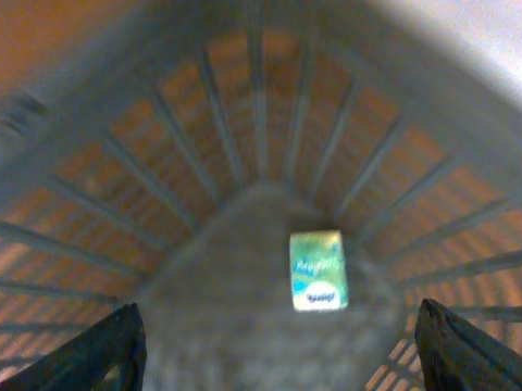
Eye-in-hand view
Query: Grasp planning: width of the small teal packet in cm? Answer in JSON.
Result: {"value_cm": 5.7}
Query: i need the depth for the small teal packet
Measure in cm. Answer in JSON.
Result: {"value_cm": 35.7}
